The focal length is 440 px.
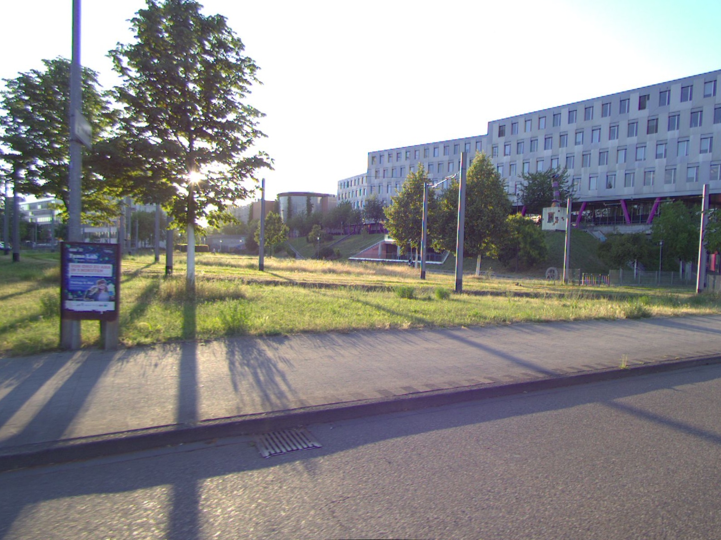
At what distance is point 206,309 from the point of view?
9.99 metres

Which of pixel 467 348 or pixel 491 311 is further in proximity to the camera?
pixel 491 311

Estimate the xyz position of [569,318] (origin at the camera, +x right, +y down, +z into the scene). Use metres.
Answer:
(5.36, 1.20, 11.13)

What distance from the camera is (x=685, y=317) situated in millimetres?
12828

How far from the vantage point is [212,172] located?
1364 centimetres

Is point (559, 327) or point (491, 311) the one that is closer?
point (559, 327)

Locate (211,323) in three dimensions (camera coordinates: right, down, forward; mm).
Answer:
(-2770, 962, 8400)

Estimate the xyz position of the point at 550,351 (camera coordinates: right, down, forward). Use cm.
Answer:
(323, 134, 739)

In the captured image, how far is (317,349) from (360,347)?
27.7 inches

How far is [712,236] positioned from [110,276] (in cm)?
2363

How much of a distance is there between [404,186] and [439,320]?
33.8 meters

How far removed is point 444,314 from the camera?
10.6 m

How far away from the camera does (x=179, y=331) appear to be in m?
7.35

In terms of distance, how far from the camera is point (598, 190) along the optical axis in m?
70.3

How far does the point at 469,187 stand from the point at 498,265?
18.3 metres

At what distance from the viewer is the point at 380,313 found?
1054 centimetres

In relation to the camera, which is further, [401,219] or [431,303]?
[401,219]

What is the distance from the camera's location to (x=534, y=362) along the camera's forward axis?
664 cm

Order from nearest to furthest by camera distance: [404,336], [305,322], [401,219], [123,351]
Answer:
[123,351], [404,336], [305,322], [401,219]

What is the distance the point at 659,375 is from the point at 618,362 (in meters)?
0.62

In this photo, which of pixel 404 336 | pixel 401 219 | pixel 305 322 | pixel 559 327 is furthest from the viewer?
pixel 401 219

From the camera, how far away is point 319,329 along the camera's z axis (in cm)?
824

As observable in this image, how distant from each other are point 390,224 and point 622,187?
46.7 m
